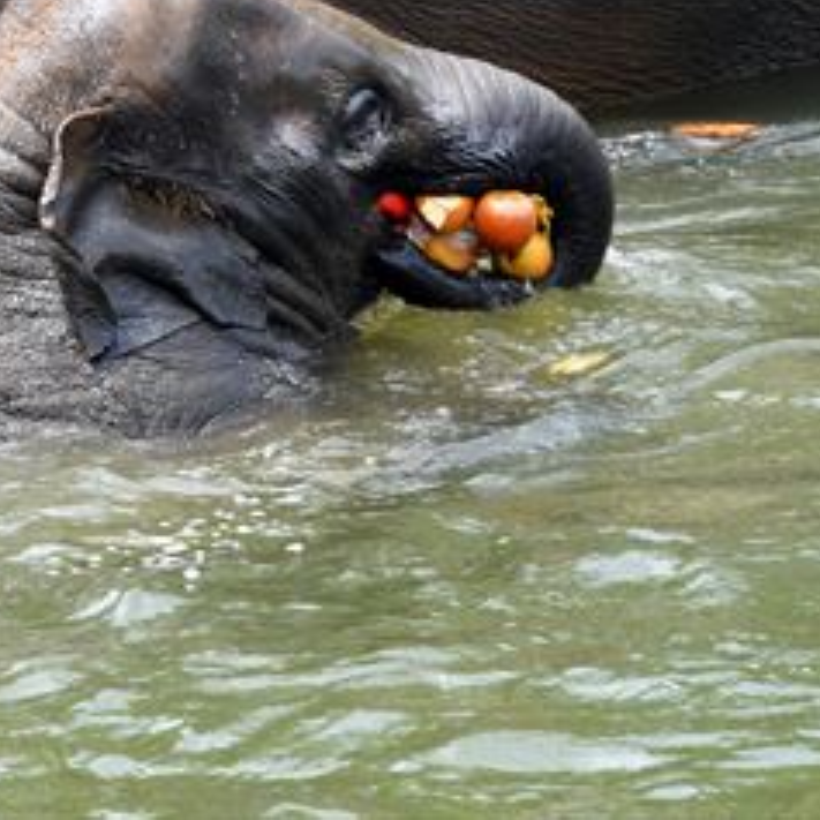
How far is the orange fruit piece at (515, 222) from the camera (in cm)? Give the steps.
Endpoints: (471, 221), (548, 221)
Real size ≈ 11.1 cm
Apparent size = 548 − 471 = 77 px
Focal length ≈ 8490 px
Depth = focal length × real size ÷ apparent size = 8490 × 11.1 ÷ 77 = 1223.9 cm
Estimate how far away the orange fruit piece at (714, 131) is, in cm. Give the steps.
Endpoints: (669, 131), (760, 131)
Real size ≈ 16.9 cm
Apparent size = 760 − 669 = 91 px
Depth = focal length × real size ÷ apparent size = 8490 × 16.9 ÷ 91 = 1576.7 cm
